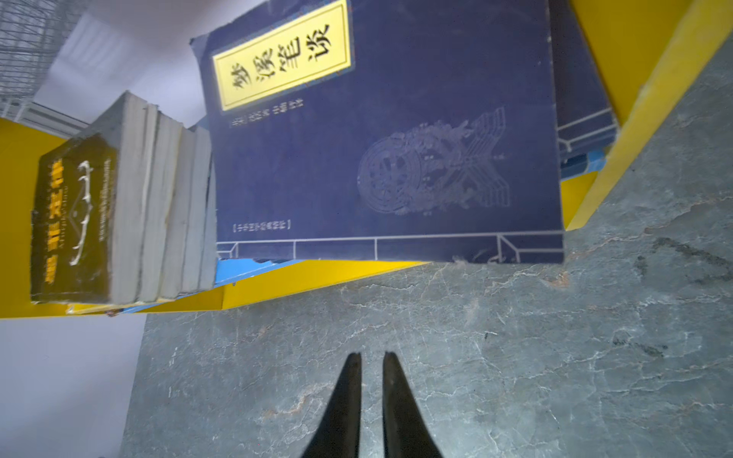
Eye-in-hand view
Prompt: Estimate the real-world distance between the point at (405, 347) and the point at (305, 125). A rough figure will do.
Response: That's roughly 233 mm.

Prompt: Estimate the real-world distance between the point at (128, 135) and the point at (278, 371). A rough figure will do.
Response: That's roughly 309 mm.

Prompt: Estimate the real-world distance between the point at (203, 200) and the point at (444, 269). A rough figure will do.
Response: That's roughly 243 mm.

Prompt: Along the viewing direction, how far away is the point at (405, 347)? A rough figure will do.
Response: 274 mm from the camera.

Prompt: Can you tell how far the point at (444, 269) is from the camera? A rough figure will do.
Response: About 271 mm.

